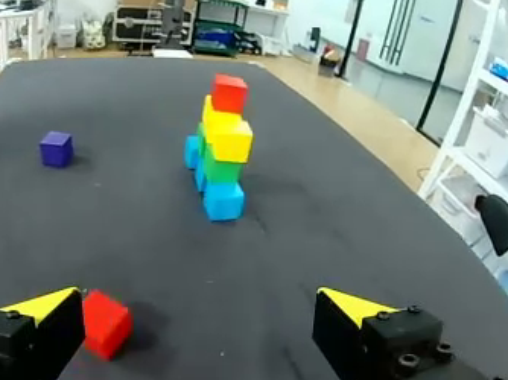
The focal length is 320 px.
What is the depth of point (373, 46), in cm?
358.3
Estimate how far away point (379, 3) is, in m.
3.298
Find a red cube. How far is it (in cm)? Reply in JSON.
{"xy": [107, 319], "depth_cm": 18.0}
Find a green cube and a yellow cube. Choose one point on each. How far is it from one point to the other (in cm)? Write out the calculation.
Green cube: pixel (219, 172), depth ~ 31.1 cm
Yellow cube: pixel (228, 142), depth ~ 29.3 cm
Difference across the image ~ 2.8 cm
Depth difference = 31.1 - 29.3 = 1.8 cm
Straight-line distance = sqrt(difference across the image**2 + depth difference**2) = sqrt(2.8**2 + 1.8**2) = 3.3 cm
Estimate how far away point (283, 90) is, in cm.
71.0
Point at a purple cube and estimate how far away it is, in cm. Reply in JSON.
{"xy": [57, 145], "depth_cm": 33.3}
